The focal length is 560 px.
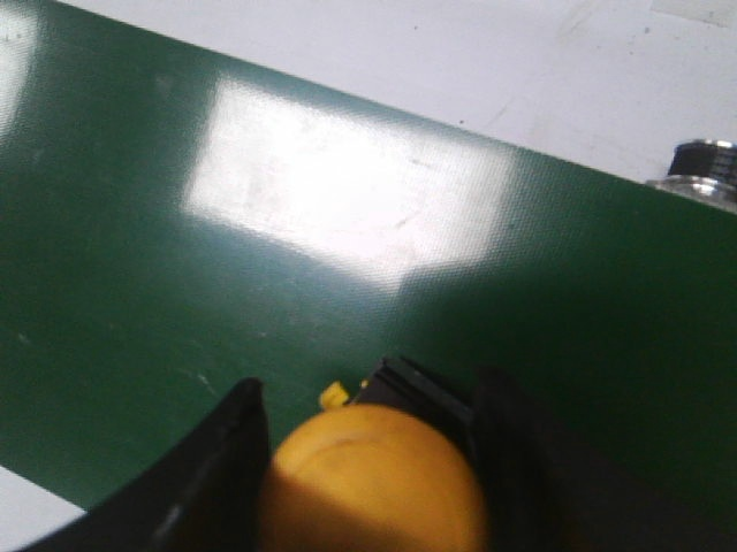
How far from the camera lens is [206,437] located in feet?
0.290

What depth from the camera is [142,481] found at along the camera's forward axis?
7.7 cm

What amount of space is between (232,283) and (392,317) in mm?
50

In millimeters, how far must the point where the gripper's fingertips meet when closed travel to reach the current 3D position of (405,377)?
38

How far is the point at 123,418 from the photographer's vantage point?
0.577ft

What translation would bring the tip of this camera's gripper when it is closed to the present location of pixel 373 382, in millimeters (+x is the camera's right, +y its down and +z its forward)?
(0, 0, 35)

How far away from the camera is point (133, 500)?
72 mm

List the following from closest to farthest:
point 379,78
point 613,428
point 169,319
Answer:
point 613,428 → point 169,319 → point 379,78

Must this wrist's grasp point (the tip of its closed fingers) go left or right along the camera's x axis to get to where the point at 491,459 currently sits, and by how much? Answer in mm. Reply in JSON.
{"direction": "right", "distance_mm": 20}

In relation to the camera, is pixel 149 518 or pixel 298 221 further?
pixel 298 221

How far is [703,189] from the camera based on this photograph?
0.579 feet

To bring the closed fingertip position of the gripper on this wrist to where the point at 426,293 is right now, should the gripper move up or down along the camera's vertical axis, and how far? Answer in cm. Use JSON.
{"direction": "up", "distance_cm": 2.3}

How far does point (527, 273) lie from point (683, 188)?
2.54 inches

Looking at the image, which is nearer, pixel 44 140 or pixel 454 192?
pixel 454 192

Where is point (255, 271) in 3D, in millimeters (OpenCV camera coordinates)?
(-36, 2, 171)

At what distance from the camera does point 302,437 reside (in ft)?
0.325

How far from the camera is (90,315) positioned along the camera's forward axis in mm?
180

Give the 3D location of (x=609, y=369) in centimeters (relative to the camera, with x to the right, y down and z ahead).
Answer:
(6.4, 2.8, 15.3)

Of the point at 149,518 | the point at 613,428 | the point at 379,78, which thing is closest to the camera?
the point at 149,518

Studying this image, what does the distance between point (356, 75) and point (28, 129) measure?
126 millimetres

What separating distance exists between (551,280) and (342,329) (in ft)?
0.200

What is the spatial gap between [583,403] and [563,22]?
0.158 m

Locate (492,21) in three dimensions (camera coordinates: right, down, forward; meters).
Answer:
(0.050, -0.101, 0.236)

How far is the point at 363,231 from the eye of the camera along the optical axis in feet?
0.546

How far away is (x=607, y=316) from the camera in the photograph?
154 millimetres

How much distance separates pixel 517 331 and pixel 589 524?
95 millimetres

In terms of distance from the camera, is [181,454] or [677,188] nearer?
[181,454]
